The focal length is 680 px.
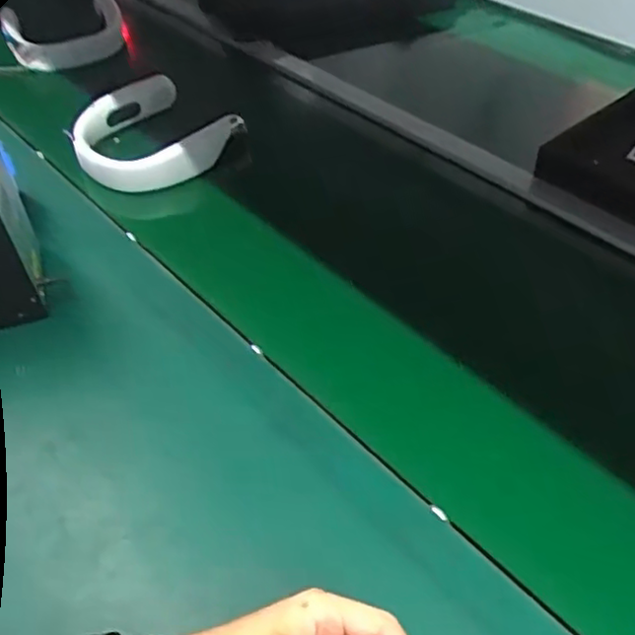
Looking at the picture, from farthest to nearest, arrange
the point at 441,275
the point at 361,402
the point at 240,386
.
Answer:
the point at 441,275
the point at 361,402
the point at 240,386

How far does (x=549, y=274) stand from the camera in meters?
1.08

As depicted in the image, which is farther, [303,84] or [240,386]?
[303,84]

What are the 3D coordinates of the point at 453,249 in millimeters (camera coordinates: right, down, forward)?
(225, -112, 1133)

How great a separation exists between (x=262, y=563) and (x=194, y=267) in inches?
14.95

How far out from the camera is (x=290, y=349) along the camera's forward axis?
0.76 m

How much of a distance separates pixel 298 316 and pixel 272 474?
21.5 cm

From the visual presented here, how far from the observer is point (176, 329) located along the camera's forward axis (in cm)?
71.4

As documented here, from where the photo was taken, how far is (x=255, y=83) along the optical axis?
3.868ft

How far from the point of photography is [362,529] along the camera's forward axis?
553 millimetres

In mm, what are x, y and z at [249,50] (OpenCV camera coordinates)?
(-113, -445, 1138)

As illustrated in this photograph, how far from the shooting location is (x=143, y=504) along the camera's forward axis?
0.59 metres

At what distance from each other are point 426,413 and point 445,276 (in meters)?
0.50

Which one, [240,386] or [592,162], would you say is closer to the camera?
[240,386]

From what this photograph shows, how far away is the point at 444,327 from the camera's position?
3.998 feet

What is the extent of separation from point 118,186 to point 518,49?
0.90 meters

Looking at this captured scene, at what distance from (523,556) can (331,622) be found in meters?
0.37

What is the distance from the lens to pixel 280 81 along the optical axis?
1.13m

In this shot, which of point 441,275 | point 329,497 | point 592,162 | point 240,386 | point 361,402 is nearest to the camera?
point 329,497

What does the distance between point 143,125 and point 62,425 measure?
52.1 cm

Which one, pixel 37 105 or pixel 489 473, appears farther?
pixel 37 105

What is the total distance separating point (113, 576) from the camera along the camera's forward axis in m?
0.55

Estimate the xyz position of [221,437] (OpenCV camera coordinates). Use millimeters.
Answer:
(-89, 111, 629)
